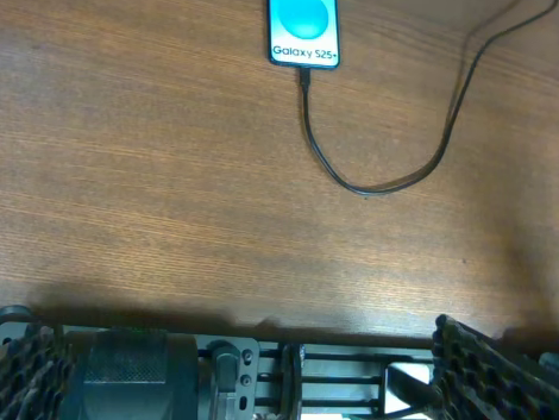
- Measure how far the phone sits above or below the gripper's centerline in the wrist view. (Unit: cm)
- Up by 7.9 cm.
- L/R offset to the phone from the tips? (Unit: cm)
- Right by 5.0 cm.
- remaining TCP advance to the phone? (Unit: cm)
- About 37.5 cm.
